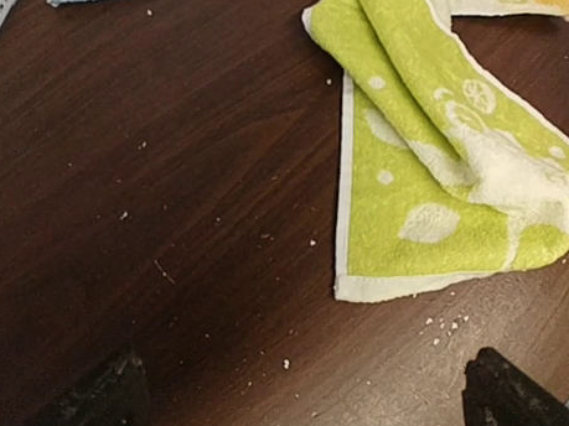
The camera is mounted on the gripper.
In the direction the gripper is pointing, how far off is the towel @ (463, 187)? 146 mm.
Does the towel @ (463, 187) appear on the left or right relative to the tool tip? Right.
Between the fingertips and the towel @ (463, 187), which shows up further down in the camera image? The fingertips.
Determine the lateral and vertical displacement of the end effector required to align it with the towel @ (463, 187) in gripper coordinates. 93 mm right and 25 mm down.
